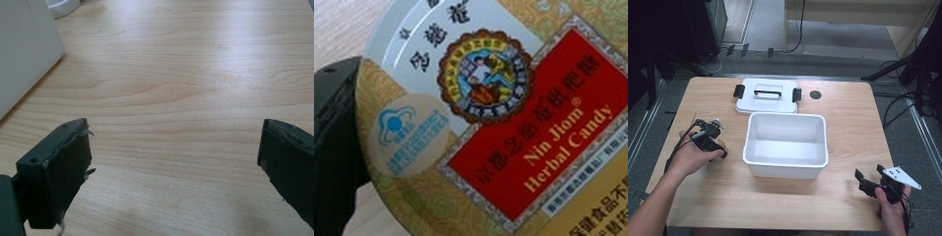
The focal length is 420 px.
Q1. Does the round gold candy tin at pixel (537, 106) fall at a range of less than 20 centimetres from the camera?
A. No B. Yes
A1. B. Yes

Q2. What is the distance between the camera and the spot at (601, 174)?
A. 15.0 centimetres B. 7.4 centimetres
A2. B. 7.4 centimetres

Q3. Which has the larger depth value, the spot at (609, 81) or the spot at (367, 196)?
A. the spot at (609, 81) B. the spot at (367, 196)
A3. B. the spot at (367, 196)

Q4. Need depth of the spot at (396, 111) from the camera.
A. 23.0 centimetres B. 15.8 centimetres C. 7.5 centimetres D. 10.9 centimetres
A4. C. 7.5 centimetres

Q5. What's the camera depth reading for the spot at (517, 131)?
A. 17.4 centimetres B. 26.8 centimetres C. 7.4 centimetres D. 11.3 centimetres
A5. C. 7.4 centimetres

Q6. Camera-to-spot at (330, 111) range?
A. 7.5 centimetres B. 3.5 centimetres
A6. A. 7.5 centimetres

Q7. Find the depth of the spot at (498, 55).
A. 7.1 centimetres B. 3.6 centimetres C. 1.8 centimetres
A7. A. 7.1 centimetres

